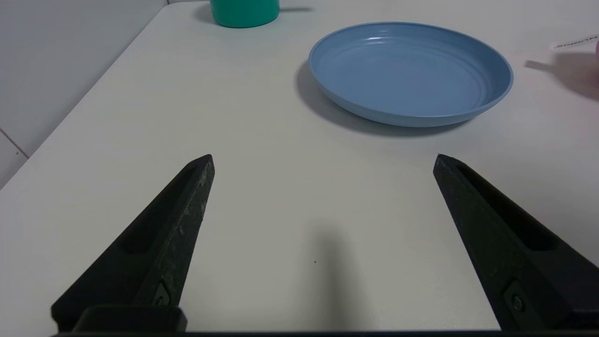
<question>Could you estimate how far the blue plate at (411, 72) is from the camera? I need it in inches.</question>
<answer>The camera is 12.9 inches from the blue plate at (411, 72).</answer>
<question>Could you estimate how far the spot at pixel (164, 76) is from the camera? I need it in inches.</question>
<answer>The camera is 14.0 inches from the spot at pixel (164, 76).</answer>
<question>Could you estimate how far the spot at pixel (484, 228) is from the camera? I need it in inches.</question>
<answer>The camera is 3.6 inches from the spot at pixel (484, 228).</answer>
<question>Could you estimate how far the spot at pixel (207, 136) is from the camera? I need it in inches.</question>
<answer>The camera is 10.8 inches from the spot at pixel (207, 136).</answer>
<question>Could you estimate how far the spot at pixel (25, 175) is from the camera? I need it in inches.</question>
<answer>The camera is 9.7 inches from the spot at pixel (25, 175).</answer>
<question>Could you estimate how far the spot at pixel (254, 277) is from the camera? I need it in inches.</question>
<answer>The camera is 7.1 inches from the spot at pixel (254, 277).</answer>
